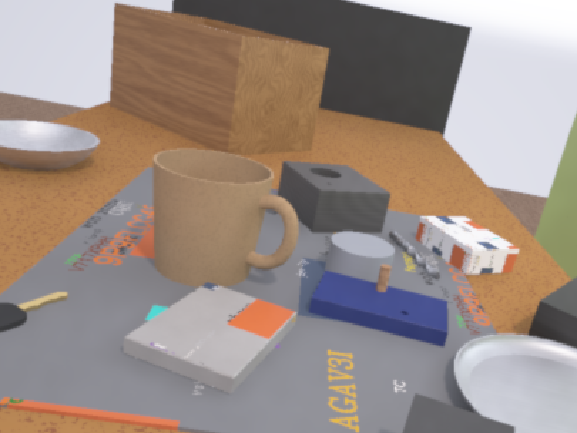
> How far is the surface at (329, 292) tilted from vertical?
Approx. 90°.
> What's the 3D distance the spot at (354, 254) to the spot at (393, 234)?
Approx. 129 mm.
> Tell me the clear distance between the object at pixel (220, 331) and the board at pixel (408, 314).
Approx. 23 mm.
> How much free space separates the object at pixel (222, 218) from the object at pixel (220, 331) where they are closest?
Approx. 10 mm.
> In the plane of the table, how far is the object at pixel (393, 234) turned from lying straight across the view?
Approx. 75°.
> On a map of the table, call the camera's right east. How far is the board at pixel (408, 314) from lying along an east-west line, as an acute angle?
Approx. 15°.
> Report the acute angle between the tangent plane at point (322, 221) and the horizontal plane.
Approx. 89°.
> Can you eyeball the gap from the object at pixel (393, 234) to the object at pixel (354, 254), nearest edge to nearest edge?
Approx. 42 mm.
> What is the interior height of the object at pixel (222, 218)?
Approx. 68 mm.
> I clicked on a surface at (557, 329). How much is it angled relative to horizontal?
Approx. 90°.
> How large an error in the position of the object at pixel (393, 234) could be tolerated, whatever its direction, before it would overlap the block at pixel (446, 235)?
Approx. 22 mm.
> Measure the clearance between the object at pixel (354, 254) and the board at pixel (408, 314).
Approx. 7 mm.
